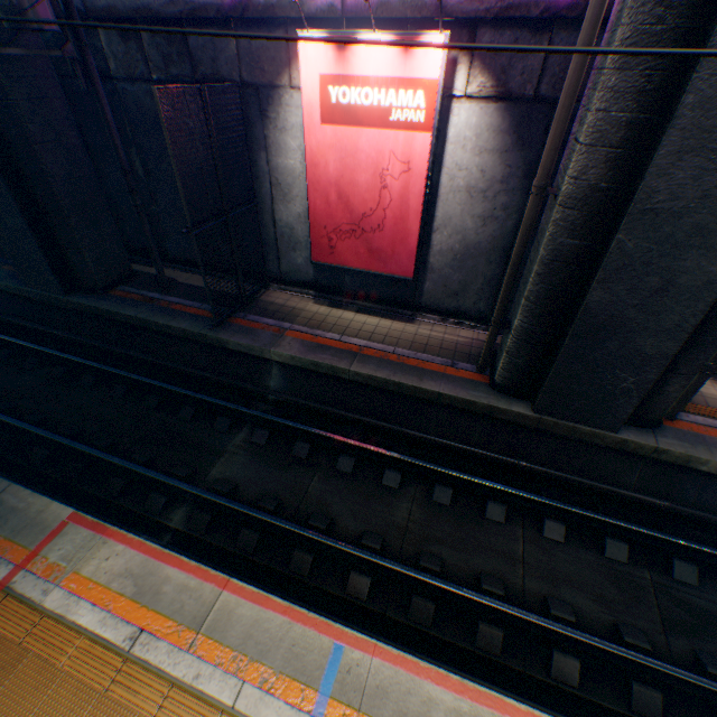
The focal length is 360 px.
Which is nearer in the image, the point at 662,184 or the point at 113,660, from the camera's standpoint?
the point at 113,660

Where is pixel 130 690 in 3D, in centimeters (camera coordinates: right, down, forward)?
(-242, 353, 381)

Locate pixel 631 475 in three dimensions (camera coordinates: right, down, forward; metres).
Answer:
(5.32, 2.28, 7.00)

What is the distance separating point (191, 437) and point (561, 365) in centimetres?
765

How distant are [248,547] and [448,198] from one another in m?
7.93

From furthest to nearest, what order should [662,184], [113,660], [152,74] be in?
[152,74] > [662,184] > [113,660]

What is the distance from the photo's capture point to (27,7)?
19.6 ft

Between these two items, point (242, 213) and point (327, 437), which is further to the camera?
point (242, 213)

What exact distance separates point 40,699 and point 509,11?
10956mm

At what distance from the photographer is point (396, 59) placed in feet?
20.4

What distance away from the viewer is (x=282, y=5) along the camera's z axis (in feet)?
21.8

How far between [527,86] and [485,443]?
22.1ft

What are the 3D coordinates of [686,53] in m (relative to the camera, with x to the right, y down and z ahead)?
(2.15, -2.01, 2.36)

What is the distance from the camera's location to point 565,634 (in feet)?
16.9

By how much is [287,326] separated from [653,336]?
24.3 ft

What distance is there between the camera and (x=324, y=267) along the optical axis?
9914 millimetres

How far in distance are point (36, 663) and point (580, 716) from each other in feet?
22.1

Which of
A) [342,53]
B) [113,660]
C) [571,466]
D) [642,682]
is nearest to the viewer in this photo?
[113,660]

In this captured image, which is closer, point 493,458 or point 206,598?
point 206,598

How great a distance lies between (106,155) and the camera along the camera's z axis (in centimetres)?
1012

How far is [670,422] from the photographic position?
7.02 metres

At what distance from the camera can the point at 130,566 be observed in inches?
188

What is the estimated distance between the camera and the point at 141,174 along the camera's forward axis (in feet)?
33.2
